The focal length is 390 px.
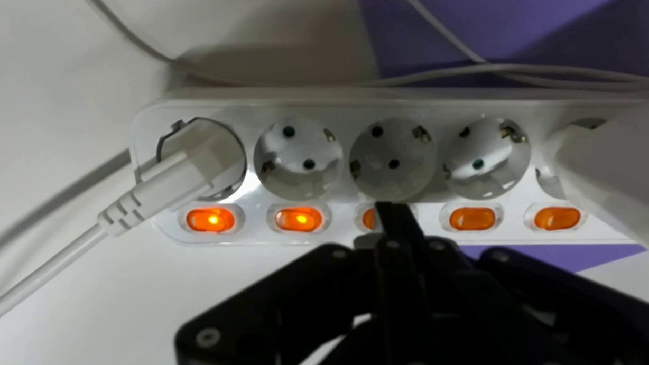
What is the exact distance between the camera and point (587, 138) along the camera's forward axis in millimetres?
160

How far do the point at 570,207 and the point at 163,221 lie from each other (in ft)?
0.64

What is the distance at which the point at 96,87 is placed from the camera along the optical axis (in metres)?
0.20

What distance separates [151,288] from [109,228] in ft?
0.33

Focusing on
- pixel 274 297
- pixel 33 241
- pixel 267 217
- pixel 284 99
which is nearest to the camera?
pixel 274 297

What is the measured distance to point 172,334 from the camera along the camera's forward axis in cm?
25.8

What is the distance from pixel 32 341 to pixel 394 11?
304 millimetres

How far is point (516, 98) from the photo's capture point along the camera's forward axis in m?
0.17

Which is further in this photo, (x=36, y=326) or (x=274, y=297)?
(x=36, y=326)

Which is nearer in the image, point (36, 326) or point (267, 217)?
point (267, 217)

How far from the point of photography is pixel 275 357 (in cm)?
8.8

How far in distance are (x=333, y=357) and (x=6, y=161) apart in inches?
8.67

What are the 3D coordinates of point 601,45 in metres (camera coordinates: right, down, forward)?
(0.138, -0.068, 0.194)

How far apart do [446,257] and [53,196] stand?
0.703 ft

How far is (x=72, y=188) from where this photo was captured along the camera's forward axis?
21.6 cm

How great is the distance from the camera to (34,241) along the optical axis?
8.99 inches

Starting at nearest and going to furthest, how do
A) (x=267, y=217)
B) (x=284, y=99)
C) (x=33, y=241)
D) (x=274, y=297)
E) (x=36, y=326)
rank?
(x=274, y=297), (x=284, y=99), (x=267, y=217), (x=33, y=241), (x=36, y=326)

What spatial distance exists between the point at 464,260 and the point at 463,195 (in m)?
0.07

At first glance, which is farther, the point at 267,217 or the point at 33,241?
the point at 33,241

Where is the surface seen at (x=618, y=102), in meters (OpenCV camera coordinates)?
(0.125, -0.034, 0.165)

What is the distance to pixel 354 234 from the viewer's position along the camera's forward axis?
7.52 inches

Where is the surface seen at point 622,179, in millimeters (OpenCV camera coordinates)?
(104, -1, 135)

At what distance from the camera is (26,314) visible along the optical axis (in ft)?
0.81
